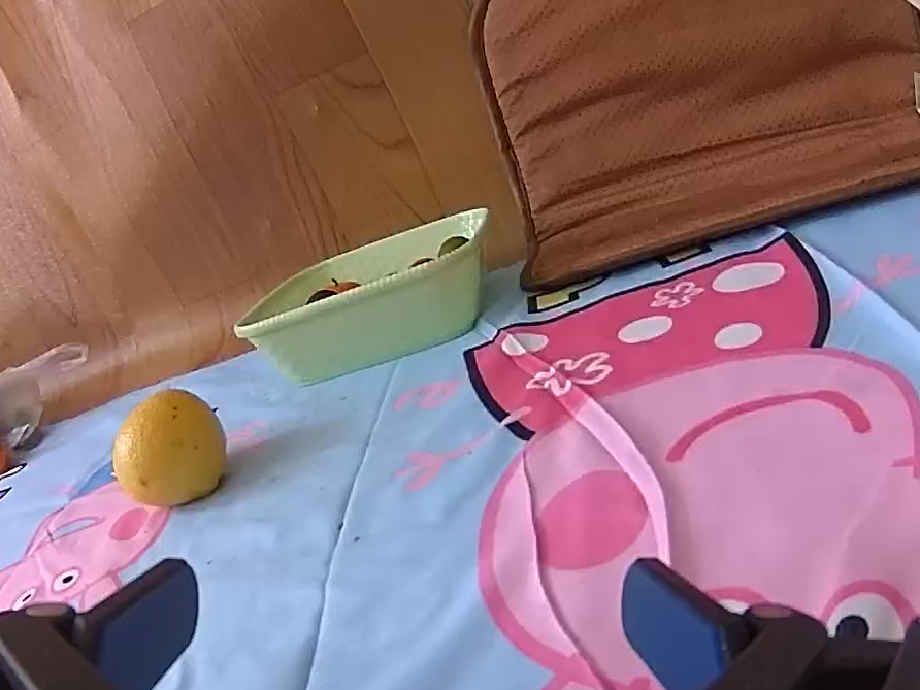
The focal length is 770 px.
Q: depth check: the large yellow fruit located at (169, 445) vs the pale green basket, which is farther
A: the pale green basket
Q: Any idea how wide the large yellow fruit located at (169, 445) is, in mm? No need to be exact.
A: 60 millimeters
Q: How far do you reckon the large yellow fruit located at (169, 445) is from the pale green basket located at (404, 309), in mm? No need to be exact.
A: 163 millimeters
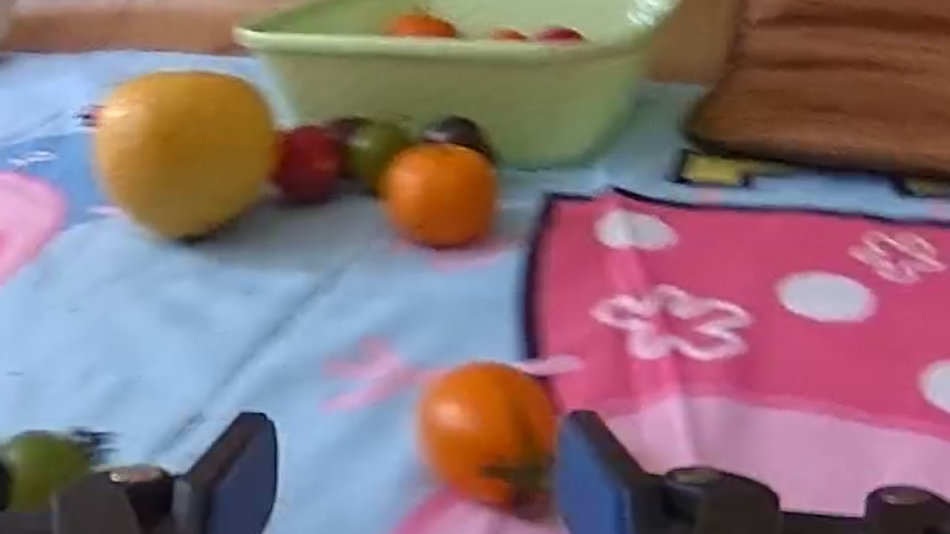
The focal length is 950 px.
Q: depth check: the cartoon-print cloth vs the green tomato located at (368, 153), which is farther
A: the green tomato
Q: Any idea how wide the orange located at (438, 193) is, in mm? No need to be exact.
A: 38 millimeters
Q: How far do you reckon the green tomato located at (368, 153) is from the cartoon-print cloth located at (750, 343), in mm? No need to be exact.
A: 161 millimeters
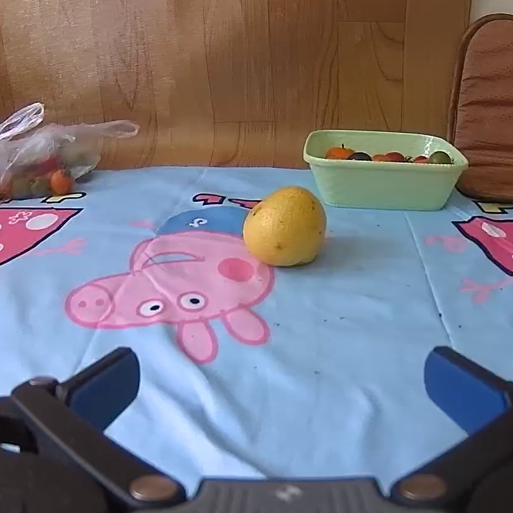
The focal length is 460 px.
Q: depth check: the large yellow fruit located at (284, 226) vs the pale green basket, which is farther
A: the pale green basket
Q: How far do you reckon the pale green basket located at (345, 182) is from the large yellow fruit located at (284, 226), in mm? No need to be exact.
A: 135 millimeters
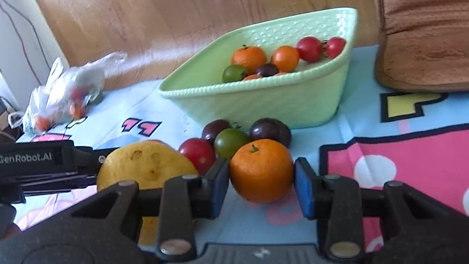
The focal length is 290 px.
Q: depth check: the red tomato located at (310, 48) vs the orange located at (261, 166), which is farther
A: the red tomato
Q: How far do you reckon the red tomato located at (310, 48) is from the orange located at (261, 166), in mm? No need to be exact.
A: 200 millimeters
